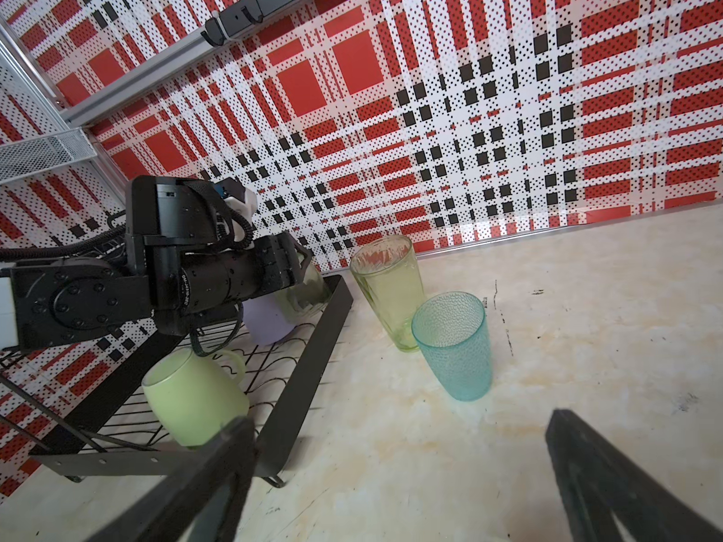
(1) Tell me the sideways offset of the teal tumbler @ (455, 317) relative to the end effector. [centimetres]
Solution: right by 6.2 cm
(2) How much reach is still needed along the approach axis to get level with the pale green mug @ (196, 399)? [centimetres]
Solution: approx. 18.7 cm
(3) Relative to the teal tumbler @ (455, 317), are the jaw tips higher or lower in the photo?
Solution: lower
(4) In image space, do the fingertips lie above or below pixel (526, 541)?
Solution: above
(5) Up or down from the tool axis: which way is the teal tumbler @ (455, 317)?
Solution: down
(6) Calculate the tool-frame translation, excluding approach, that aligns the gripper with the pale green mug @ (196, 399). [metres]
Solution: left by 0.239 m / down by 0.199 m
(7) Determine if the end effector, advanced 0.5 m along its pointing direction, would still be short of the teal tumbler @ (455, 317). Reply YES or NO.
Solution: NO
